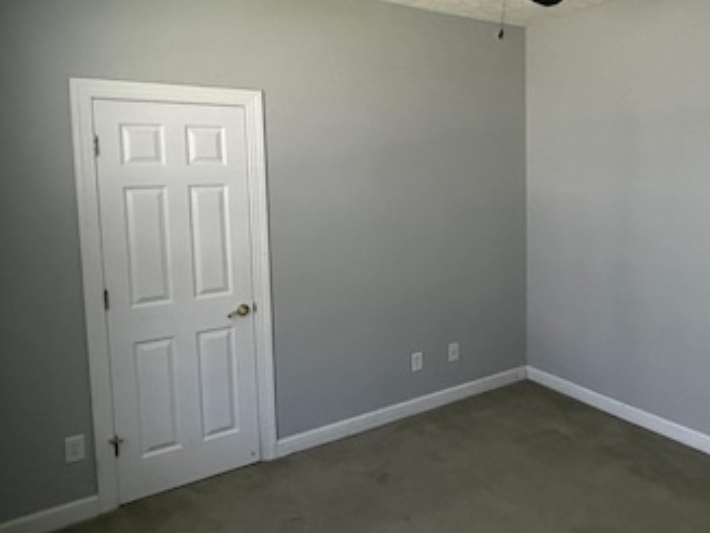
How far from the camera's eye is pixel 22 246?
2748mm

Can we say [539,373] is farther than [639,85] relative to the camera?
Yes

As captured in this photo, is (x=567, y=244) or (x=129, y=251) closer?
(x=129, y=251)

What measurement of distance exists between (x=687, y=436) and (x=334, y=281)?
222 cm

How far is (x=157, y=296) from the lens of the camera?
3.06 meters

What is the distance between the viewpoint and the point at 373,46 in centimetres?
335

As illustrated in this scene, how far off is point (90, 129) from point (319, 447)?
81.5 inches

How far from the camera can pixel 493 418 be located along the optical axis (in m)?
3.67

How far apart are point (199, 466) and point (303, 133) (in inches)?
72.5

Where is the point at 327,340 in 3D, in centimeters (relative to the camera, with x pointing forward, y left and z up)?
(350, 12, -42)

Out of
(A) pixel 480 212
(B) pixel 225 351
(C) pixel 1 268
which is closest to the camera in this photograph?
(C) pixel 1 268

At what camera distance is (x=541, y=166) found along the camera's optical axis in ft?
12.7

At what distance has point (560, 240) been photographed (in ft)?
12.5

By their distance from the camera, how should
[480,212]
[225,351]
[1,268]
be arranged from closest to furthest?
[1,268] → [225,351] → [480,212]

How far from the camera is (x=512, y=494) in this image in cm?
286

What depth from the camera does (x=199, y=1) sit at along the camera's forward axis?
9.50ft

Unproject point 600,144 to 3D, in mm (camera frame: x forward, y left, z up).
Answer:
(3419, -1571, 779)

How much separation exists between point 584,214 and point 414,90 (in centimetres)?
137

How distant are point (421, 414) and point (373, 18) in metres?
2.50

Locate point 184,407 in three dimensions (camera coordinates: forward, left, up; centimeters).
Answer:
(320, 83, -70)

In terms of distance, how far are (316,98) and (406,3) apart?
2.74 ft

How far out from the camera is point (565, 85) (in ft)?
11.8
